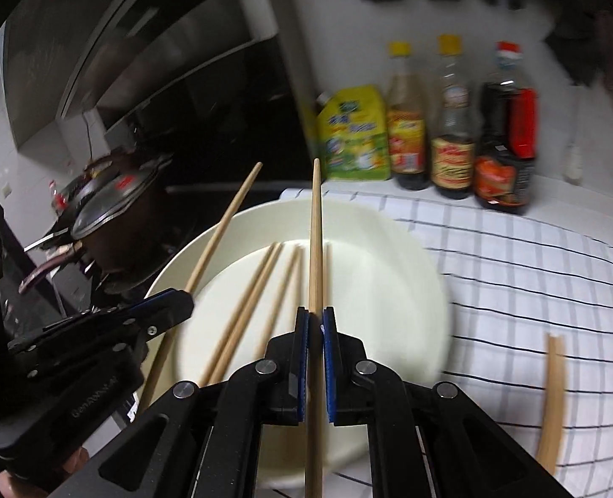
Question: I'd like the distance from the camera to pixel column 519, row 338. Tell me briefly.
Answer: Looking through the camera, pixel column 519, row 338 is about 0.183 m away.

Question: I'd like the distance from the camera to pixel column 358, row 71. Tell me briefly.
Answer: Looking through the camera, pixel column 358, row 71 is about 0.365 m away.

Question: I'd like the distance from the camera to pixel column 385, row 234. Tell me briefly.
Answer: Looking through the camera, pixel column 385, row 234 is about 0.248 m away.

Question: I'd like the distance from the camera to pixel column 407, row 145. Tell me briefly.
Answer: Looking through the camera, pixel column 407, row 145 is about 0.351 m away.

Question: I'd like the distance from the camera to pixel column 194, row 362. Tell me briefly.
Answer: Looking through the camera, pixel column 194, row 362 is about 0.233 m away.

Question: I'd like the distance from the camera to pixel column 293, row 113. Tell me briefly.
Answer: Looking through the camera, pixel column 293, row 113 is about 0.395 m away.

